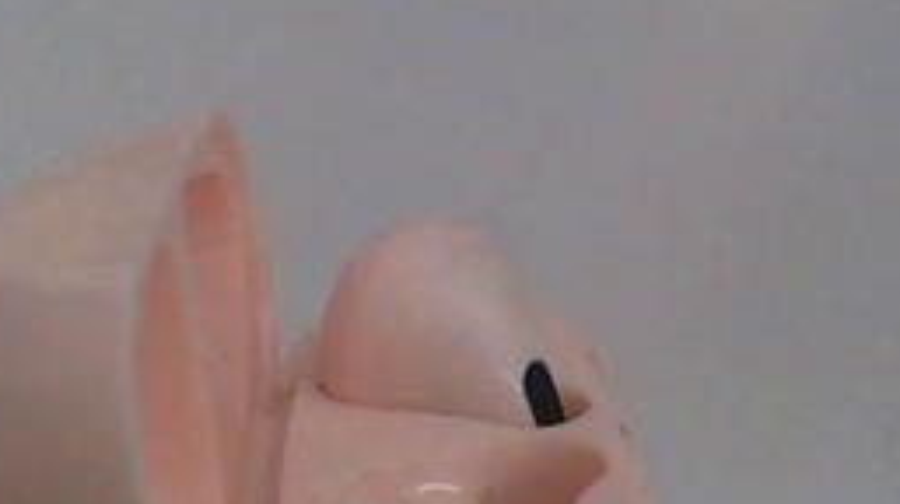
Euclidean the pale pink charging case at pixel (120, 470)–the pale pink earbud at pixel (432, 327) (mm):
24
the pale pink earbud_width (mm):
13
